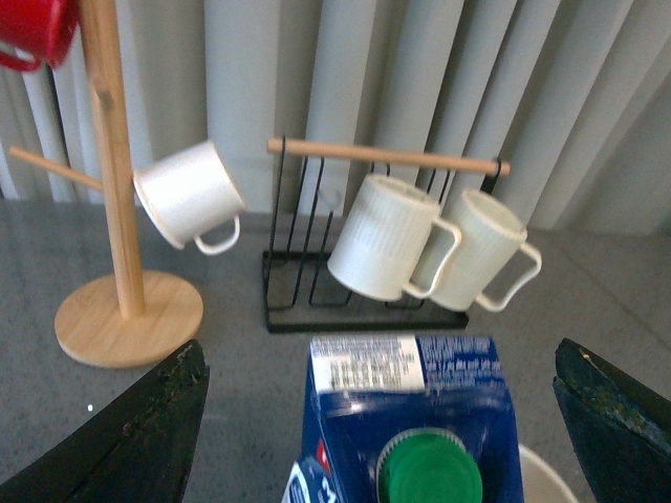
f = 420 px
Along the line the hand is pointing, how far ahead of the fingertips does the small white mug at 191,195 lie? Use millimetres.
approximately 230 mm

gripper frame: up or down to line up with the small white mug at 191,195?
down

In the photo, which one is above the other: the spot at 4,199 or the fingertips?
the spot at 4,199

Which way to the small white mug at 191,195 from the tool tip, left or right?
left

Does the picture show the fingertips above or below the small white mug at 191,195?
below

